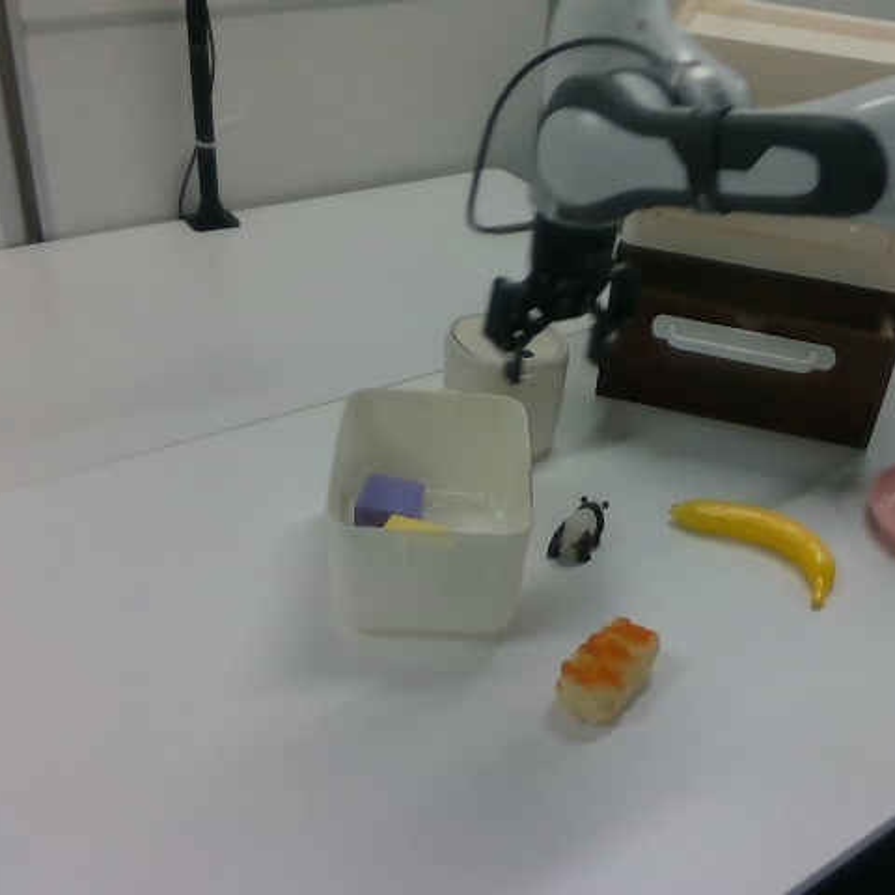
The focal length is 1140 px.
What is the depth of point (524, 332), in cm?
100.0
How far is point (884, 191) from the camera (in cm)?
67.4
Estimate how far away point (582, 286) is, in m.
1.00
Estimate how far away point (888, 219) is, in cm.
69.1
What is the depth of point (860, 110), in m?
0.67
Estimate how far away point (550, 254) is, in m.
0.96
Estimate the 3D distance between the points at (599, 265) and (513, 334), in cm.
10.2
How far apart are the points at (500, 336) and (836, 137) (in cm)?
38.9
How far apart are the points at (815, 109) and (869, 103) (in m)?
0.03
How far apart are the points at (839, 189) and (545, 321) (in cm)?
36.4
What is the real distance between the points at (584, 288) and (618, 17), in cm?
24.6
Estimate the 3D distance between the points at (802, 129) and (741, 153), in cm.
4.1
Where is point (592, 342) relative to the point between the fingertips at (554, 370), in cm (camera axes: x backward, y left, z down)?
-1.4, -3.6, -2.7
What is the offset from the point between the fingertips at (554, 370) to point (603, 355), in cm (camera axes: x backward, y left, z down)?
-0.6, -4.6, -1.4
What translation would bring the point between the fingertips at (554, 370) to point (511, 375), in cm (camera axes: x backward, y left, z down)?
3.3, 4.0, 0.7
